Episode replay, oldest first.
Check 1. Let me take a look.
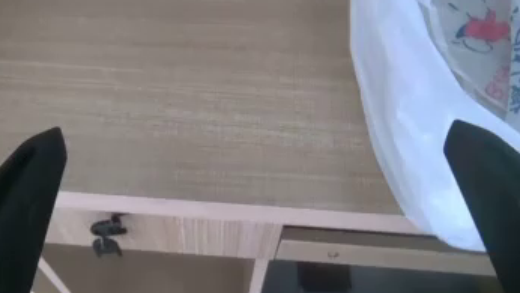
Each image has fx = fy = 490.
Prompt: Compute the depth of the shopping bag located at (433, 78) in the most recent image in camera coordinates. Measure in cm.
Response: I'd say 30.8 cm.

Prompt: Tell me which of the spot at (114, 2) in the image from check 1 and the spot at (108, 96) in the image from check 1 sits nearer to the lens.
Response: The spot at (108, 96) in the image from check 1 sits closer.

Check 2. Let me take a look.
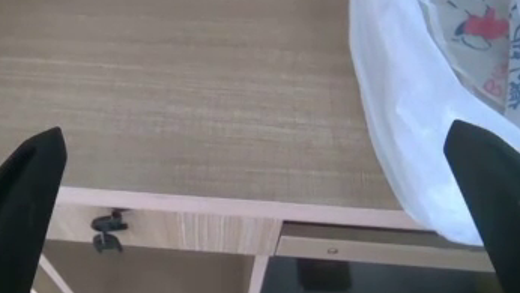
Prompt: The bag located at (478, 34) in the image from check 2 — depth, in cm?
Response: About 49.1 cm from the camera.

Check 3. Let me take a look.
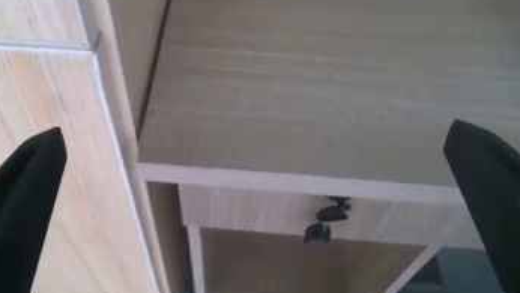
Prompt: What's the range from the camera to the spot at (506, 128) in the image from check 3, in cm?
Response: Its depth is about 42.9 cm.

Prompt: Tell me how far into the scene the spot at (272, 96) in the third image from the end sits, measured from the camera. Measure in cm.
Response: The spot at (272, 96) in the third image from the end sits about 42.7 cm away.

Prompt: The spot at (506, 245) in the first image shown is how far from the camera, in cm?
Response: I'd say 10.7 cm.

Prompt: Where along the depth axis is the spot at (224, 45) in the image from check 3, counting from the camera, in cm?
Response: Close to 45.4 cm.

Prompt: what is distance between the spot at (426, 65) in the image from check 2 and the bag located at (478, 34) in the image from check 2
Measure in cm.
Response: That's roughly 21.0 cm.

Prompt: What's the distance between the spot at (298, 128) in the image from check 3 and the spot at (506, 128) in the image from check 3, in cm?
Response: Best guess: 17.1 cm.

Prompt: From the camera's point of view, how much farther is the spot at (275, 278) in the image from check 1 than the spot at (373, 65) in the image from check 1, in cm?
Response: I'd say 66.5 cm.

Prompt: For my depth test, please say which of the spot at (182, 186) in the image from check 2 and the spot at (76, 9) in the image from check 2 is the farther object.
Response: The spot at (76, 9) in the image from check 2 is further.

